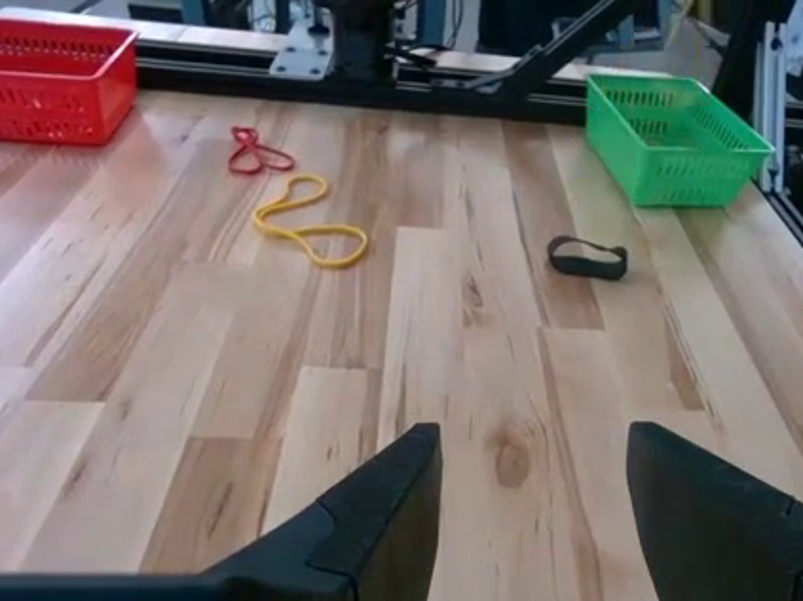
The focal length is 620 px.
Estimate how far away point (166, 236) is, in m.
0.399
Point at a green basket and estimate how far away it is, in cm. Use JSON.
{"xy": [682, 152], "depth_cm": 45.9}
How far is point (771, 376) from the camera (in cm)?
36.6
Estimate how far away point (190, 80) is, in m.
0.559
